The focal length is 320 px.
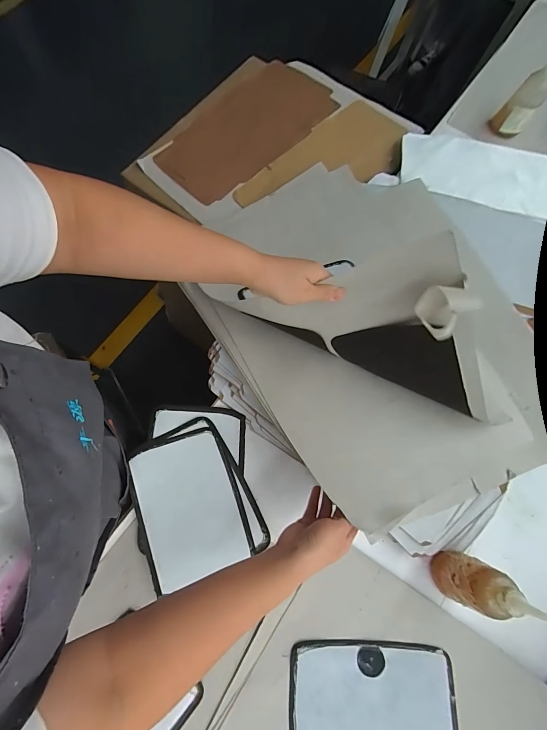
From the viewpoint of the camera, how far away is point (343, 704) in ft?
1.342

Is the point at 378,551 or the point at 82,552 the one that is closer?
the point at 82,552

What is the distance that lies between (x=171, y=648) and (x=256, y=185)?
778mm

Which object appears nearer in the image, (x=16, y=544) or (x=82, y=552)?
(x=16, y=544)

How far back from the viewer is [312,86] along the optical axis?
30.76 inches

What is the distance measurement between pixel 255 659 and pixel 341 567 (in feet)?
0.571

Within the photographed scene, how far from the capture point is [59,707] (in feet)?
0.654

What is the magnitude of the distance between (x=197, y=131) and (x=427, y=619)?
3.227ft

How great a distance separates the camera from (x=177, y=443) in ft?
1.603

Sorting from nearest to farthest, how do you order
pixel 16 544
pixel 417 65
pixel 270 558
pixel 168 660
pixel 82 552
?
pixel 16 544 → pixel 82 552 → pixel 168 660 → pixel 270 558 → pixel 417 65

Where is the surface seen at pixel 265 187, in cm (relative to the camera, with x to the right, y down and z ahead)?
(-2.7, -37.0, 73.0)

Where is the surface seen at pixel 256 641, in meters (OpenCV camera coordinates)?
(-0.028, 0.391, 0.420)

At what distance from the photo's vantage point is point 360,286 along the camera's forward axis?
397 mm

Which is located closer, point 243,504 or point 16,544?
point 16,544

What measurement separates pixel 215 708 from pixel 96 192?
0.625 m

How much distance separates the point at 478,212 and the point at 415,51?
149.2 cm

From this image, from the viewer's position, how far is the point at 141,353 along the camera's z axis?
4.094 ft

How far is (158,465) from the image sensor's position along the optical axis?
476 millimetres

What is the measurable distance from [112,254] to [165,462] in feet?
1.027

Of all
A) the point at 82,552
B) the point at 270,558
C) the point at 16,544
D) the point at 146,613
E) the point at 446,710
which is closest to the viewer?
the point at 16,544

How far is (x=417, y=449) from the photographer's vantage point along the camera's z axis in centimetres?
47.8

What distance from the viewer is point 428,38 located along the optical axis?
161.1cm

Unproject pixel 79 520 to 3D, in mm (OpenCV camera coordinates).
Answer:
(-128, 102, 187)
